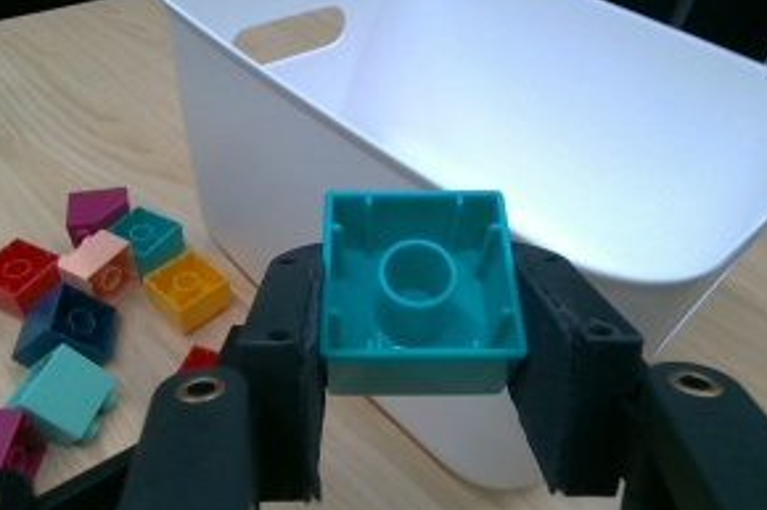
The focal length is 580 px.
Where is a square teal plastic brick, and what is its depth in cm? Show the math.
Position in the image: (408, 307)
Edges: (423, 191), (423, 392)
Span in the image = 392 − 191 = 201 px
Actual span ≈ 3.5 cm
Distance = focal length × actual span ÷ span in the image = 580 × 3.5 ÷ 201 = 10.1 cm
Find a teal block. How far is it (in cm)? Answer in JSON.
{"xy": [64, 387], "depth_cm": 24.4}
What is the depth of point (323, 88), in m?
0.373
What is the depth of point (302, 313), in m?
0.080
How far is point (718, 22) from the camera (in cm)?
185.3
